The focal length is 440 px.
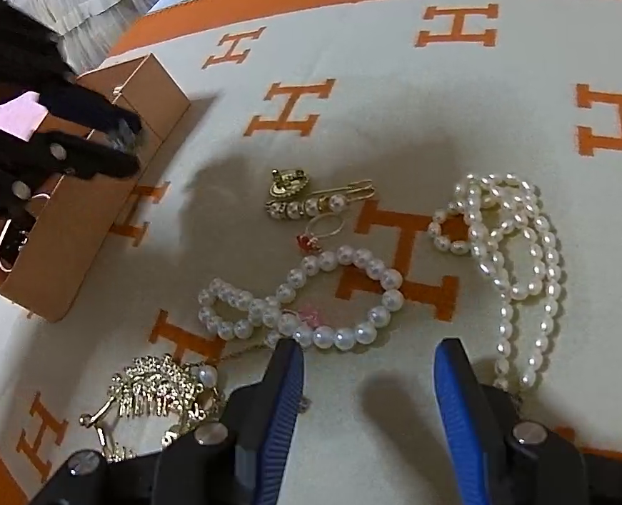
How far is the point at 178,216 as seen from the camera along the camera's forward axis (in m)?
0.229

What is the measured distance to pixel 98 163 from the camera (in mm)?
191

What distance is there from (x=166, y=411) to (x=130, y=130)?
143 millimetres

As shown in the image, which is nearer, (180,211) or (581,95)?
(581,95)

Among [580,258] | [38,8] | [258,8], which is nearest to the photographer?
[580,258]

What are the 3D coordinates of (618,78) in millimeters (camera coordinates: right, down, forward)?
(140, -81, 153)

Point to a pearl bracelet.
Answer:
[303,302]

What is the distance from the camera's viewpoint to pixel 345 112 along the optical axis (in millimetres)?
213

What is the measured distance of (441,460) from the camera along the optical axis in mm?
120

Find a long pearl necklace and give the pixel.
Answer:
(508, 245)

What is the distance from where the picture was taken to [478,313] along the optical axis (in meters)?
0.138

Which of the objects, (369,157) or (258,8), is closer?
(369,157)

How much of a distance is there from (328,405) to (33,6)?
6.932 ft

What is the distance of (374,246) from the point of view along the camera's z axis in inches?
6.62

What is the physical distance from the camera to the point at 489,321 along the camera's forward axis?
0.135 m

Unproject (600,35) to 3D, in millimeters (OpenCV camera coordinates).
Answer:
(147, -113, 169)

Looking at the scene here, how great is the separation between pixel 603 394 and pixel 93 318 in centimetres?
24.1

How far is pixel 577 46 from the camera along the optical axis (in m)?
0.172

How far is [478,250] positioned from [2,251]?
31.4 centimetres
